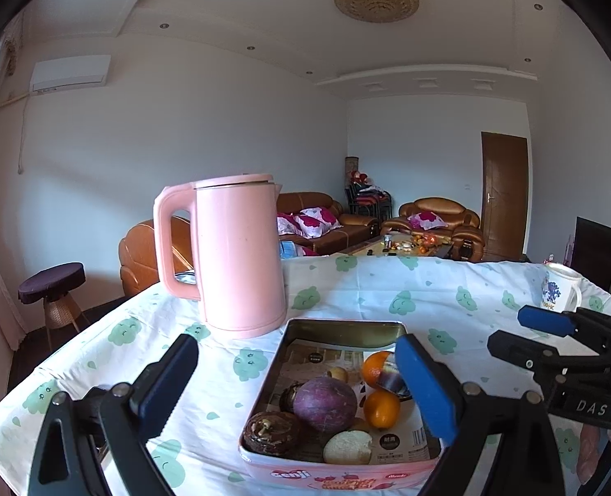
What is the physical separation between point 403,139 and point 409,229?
1883 millimetres

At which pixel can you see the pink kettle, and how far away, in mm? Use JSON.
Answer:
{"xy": [237, 257], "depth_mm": 325}

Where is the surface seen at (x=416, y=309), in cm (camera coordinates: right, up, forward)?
(19.6, -10.5, 40.3)

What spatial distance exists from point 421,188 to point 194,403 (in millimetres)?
4522

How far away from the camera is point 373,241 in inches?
109.95

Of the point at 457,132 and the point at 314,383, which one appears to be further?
the point at 457,132

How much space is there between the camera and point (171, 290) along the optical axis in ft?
1.045

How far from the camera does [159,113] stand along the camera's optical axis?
6.329 ft

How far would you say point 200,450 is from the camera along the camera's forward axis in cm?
15.1

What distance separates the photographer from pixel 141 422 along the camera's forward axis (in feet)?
0.168

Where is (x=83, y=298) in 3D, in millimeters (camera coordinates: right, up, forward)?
(-1964, -408, 1540)

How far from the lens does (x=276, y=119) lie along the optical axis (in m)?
3.166

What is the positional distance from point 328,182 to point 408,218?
148.8 centimetres

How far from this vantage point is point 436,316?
14.70 inches

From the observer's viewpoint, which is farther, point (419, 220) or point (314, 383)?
point (419, 220)

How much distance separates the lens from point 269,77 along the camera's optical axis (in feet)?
9.619

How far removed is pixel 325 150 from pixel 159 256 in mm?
4199

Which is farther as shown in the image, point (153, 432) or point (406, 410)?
point (406, 410)
